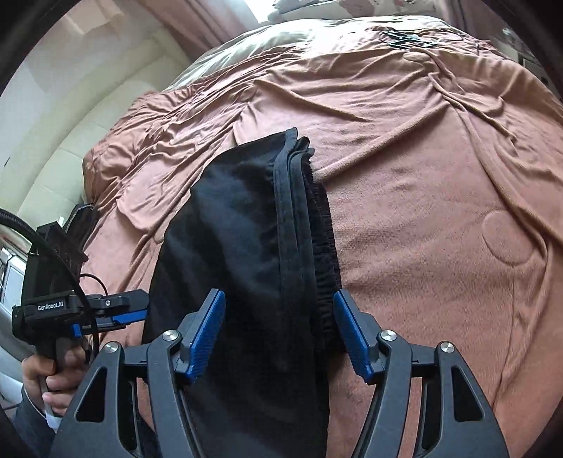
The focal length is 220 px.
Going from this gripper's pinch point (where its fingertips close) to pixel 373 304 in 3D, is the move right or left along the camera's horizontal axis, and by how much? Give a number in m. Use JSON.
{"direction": "right", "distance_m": 0.064}

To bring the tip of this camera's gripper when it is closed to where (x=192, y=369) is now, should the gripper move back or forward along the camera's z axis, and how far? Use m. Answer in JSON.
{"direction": "back", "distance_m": 0.068}

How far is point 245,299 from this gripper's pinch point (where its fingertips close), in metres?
0.023

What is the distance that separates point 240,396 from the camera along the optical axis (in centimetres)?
11.7

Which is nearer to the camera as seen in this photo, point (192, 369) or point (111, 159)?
point (192, 369)

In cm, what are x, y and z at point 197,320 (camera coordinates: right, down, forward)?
(-3.5, 3.5, 8.6)

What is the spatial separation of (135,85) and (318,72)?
4.502 ft

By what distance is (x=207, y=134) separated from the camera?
0.417 meters

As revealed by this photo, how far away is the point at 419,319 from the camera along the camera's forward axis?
11.8cm

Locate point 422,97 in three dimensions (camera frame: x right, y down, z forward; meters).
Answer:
(0.201, -0.199, 0.207)

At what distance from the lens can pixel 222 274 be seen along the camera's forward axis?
151 millimetres

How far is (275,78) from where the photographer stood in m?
0.378

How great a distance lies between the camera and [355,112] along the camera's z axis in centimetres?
24.2

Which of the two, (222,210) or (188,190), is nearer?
(222,210)

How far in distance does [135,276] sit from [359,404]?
31.8 cm

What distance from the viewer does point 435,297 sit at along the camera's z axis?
11.9 centimetres

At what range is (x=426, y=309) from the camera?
11.8 cm

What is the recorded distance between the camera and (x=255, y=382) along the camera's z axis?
119 mm

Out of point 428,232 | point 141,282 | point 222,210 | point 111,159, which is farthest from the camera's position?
point 111,159

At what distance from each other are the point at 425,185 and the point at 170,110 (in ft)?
3.181

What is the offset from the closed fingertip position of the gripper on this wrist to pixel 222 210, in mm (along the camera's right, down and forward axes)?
(-48, -61, 49)

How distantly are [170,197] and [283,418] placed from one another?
0.345 metres

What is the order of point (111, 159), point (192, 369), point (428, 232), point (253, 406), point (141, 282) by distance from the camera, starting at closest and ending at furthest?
1. point (192, 369)
2. point (253, 406)
3. point (428, 232)
4. point (141, 282)
5. point (111, 159)

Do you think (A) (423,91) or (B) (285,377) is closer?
(B) (285,377)

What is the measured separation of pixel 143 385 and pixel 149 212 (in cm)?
29.2

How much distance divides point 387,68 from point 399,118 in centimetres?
15.4

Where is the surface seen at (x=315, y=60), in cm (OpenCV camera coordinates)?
(7.4, -35.9, 32.4)
